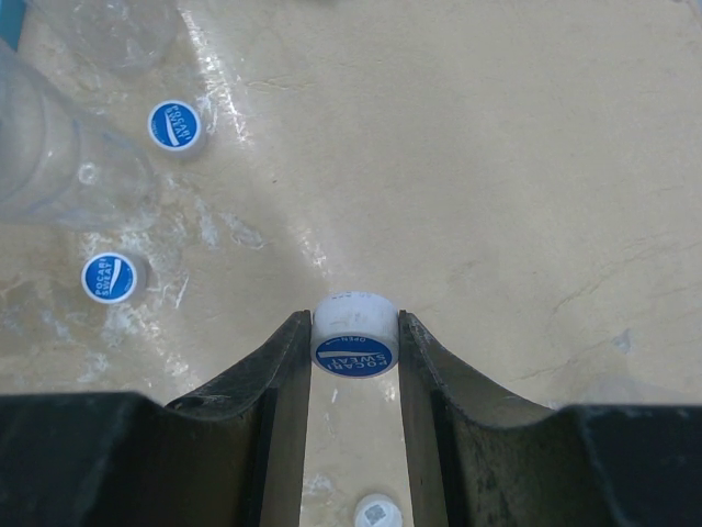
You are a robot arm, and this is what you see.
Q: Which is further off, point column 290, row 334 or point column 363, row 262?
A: point column 363, row 262
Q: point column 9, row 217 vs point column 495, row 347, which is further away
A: point column 495, row 347
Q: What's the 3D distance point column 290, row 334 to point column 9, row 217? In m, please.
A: approx. 0.221 m
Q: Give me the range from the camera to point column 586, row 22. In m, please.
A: approx. 0.301 m
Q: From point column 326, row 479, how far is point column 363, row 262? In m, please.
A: approx. 0.141 m
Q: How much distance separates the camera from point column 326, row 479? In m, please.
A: approx. 0.276 m
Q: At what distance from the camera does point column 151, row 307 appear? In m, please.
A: approx. 0.255 m
